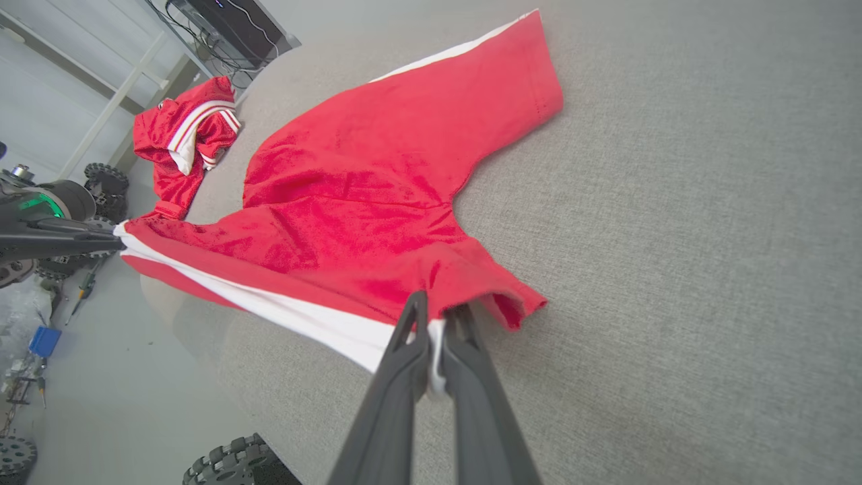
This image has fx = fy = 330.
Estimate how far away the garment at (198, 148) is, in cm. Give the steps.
True span ≈ 13.7 cm
Opposite edges: (140, 157), (232, 143)
Span in pixels = √((232 - 140)² + (157 - 143)²) = 93 px
Depth = focal length · true span / span in pixels = 330 · 13.7 / 93 = 48.6 cm
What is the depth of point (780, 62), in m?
0.185
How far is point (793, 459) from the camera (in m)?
0.122
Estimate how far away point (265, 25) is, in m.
1.455
